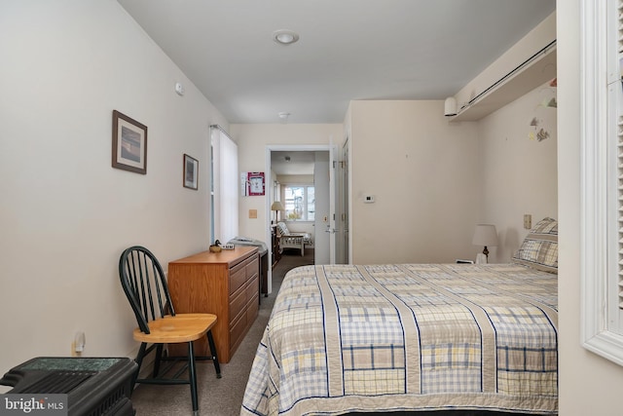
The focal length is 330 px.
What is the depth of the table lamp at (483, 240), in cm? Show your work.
Opposite edges: (487, 224), (487, 261)
Real size ≈ 36.1 cm
Apparent size = 261 − 224 = 37 px
Distance = focal length × real size / apparent size = 330 × 36.1 / 37 = 322.0 cm
